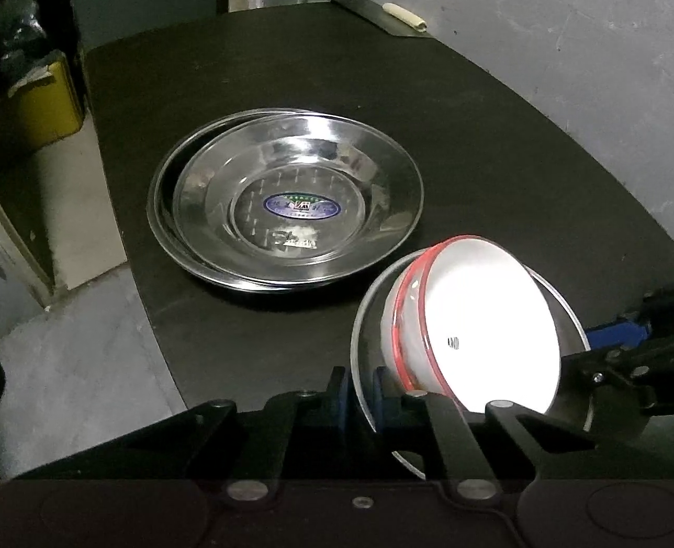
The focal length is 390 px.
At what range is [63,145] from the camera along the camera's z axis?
134.4 centimetres

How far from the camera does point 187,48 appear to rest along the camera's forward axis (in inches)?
16.05

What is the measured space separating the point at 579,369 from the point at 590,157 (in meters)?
0.352

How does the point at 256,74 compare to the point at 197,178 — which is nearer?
the point at 197,178

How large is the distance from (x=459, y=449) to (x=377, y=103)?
35.9 centimetres

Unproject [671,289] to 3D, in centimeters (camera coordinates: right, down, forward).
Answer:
(18.6, 0.7, 15.9)

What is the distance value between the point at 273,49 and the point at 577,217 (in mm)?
388

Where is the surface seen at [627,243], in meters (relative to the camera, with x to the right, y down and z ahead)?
(0.282, -0.032, 0.306)

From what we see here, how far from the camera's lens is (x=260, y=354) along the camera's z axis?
208 millimetres

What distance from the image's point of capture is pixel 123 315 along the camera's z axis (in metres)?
0.992

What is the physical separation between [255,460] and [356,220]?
0.199 meters

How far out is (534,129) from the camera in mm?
394

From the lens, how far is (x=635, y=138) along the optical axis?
1.091 feet

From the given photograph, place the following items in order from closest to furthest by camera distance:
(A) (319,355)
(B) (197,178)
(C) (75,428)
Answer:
1. (A) (319,355)
2. (B) (197,178)
3. (C) (75,428)

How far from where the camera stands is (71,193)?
1208mm

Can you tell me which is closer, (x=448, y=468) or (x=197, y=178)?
(x=448, y=468)

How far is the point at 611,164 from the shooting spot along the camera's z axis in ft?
1.233
